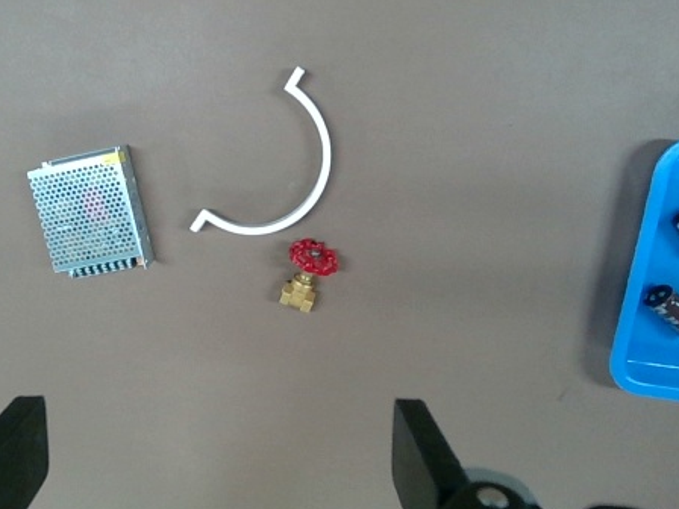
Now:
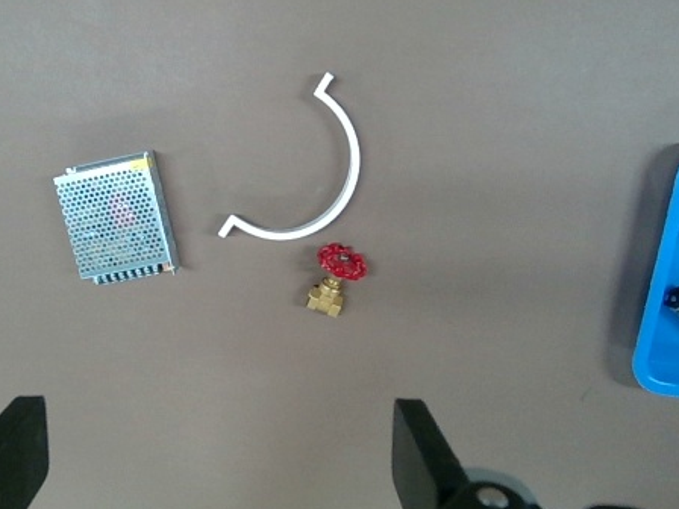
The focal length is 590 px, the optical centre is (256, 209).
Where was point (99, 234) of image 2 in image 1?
[72, 227]
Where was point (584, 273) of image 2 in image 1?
[561, 271]
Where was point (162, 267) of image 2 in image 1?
[136, 261]
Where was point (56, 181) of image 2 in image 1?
[30, 174]
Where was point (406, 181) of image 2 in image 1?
[380, 176]
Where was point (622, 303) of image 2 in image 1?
[600, 302]
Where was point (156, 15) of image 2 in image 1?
[129, 10]
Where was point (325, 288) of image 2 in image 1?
[297, 284]
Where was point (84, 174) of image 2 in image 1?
[57, 169]
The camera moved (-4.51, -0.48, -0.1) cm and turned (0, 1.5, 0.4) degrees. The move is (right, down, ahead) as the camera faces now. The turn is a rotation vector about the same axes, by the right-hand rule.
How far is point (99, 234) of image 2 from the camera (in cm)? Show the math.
Same point in image 1: (72, 227)
Lens distortion: small
Without the rotation = (72, 227) rotated by (0, -1.5, -0.4) degrees = (55, 229)
Parallax in x = 55 - 99 = -44 px
Pixels from centre = 55 - 256 = -201 px
Depth = (focal length * move right - pixels from centre * move ahead) / parallax = (590 * (-4.51) - (-201) * (-0.1)) / (-44) = (-2660.9 - 20.1) / (-44) = -2681 / (-44) = 60.9 cm
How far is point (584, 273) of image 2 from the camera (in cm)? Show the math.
Same point in image 1: (561, 271)
Lens distortion: small
Without the rotation = (561, 271) rotated by (0, -1.5, -0.4) degrees = (542, 268)
Parallax in x = 542 - 584 = -42 px
Pixels from centre = 542 - 256 = 286 px
Depth = (focal length * move right - pixels from centre * move ahead) / parallax = (590 * (-4.51) - 286 * (-0.1)) / (-42) = (-2660.9 - (-28.6)) / (-42) = -2632.3 / (-42) = 62.7 cm
